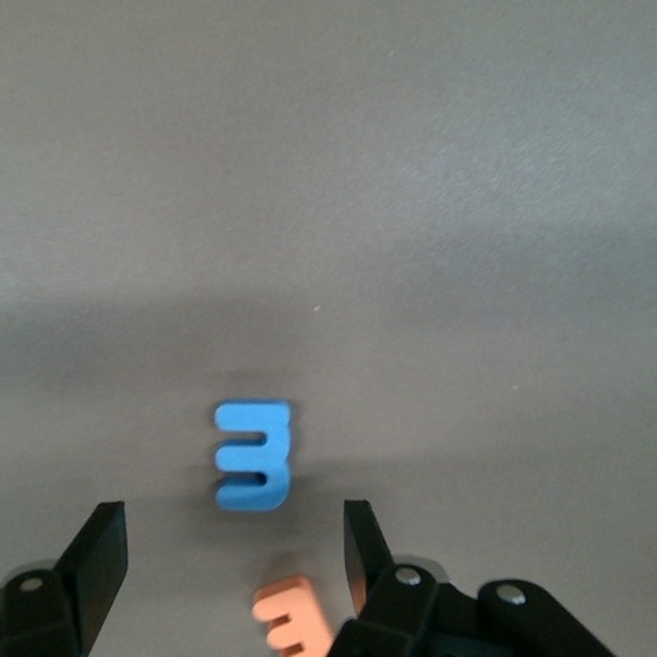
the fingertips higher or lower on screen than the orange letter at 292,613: higher
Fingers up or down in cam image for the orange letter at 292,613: down
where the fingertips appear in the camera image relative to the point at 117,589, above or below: above
